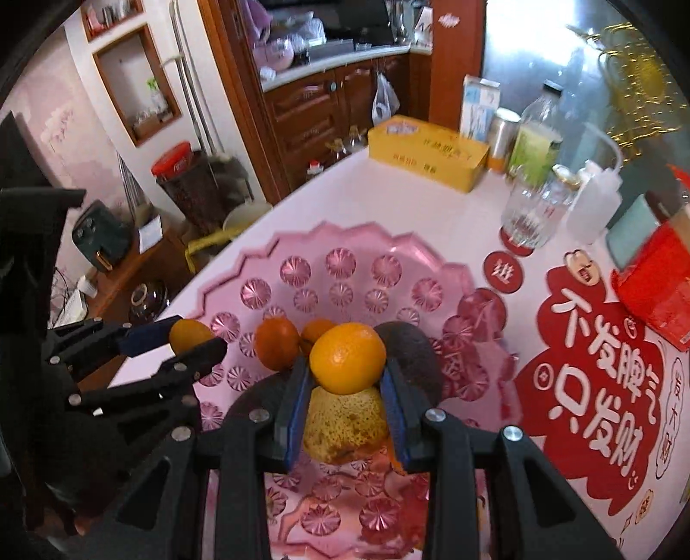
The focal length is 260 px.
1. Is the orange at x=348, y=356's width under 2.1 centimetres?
No.
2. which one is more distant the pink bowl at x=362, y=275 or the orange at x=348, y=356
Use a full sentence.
Between the pink bowl at x=362, y=275 and the orange at x=348, y=356, the object deeper in the scene is the pink bowl.
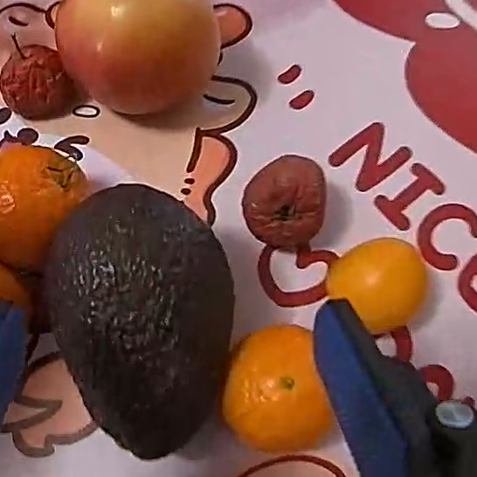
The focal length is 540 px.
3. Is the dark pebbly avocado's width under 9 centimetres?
Yes.
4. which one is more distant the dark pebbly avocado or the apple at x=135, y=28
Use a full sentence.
Between the dark pebbly avocado and the apple at x=135, y=28, the object deeper in the scene is the apple.
